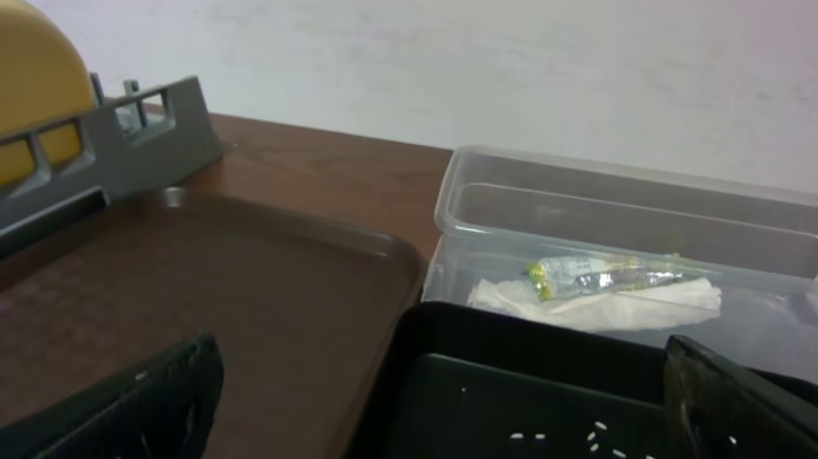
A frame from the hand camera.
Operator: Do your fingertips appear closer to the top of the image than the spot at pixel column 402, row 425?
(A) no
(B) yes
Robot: B
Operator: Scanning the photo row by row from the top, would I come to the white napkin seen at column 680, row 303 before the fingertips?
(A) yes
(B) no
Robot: A
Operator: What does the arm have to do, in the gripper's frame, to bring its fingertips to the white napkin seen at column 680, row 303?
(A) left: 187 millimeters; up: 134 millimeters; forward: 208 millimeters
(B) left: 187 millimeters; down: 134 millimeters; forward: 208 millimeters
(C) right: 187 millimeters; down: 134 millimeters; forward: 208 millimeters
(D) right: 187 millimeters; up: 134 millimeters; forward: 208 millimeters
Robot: C
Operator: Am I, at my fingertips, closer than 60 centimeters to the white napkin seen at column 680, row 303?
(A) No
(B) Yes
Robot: B
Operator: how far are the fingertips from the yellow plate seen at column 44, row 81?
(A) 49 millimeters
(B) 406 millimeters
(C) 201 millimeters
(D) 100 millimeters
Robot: B
